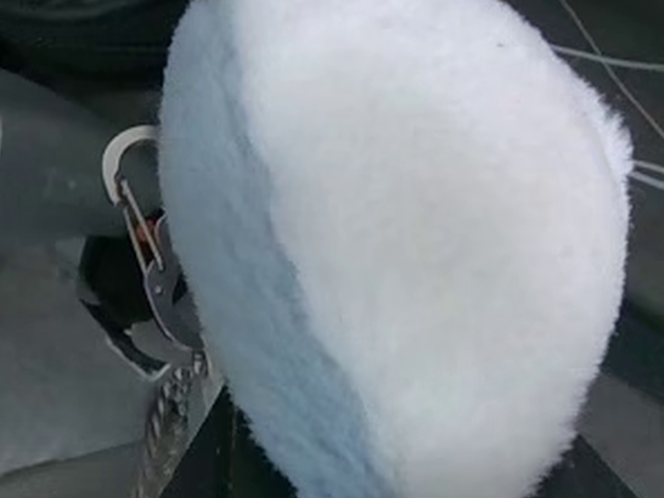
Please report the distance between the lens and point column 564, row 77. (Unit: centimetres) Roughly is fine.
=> 7 cm.
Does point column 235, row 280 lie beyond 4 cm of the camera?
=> Yep.
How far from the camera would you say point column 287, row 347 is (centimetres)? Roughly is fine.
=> 7 cm.
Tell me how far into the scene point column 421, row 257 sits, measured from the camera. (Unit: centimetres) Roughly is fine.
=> 6 cm.
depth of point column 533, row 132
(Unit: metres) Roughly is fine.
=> 0.07 m.
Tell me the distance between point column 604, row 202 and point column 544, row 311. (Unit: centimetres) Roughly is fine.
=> 1 cm.
